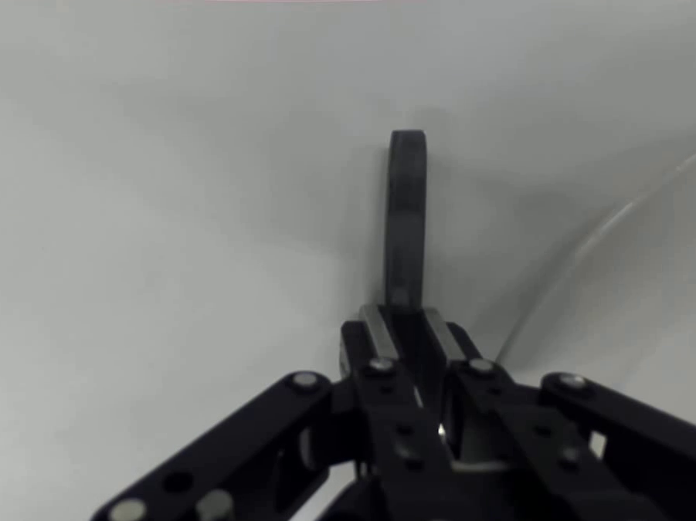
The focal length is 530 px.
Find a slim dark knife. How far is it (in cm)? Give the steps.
Position in the image: (406, 208)
Edges: (402, 307), (408, 130)
Size in the image = √((408 - 402)² + (307 - 130)²) = 177 px
True size ≈ 5.3 cm
Depth = focal length × true size / size in the image = 530 × 5.3 / 177 = 15.9 cm
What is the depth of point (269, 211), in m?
0.164
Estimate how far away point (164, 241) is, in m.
0.167
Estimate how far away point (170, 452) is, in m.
0.184
